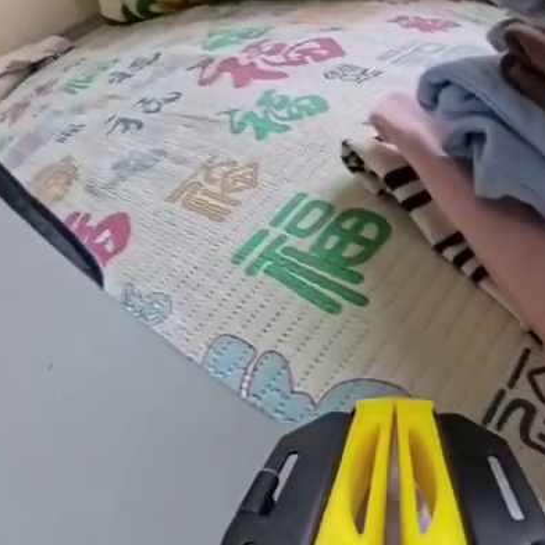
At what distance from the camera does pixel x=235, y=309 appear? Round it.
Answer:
10 in
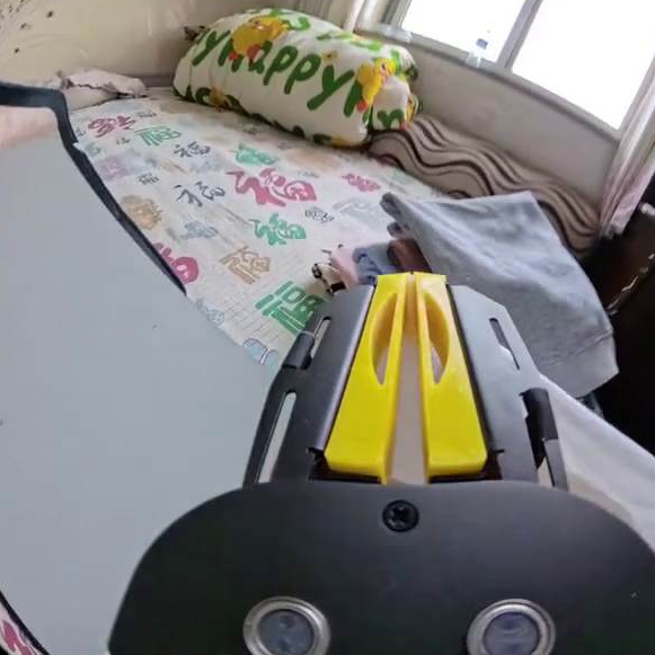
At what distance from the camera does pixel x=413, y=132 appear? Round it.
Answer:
43 in
